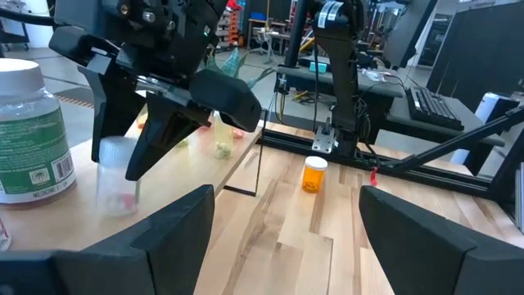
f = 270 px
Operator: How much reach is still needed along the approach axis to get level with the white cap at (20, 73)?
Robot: 0.106 m
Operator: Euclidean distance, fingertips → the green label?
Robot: 0.221 m
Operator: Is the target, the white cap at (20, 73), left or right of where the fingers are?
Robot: left
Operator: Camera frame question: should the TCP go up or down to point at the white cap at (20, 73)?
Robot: up
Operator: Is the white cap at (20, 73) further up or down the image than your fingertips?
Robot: up
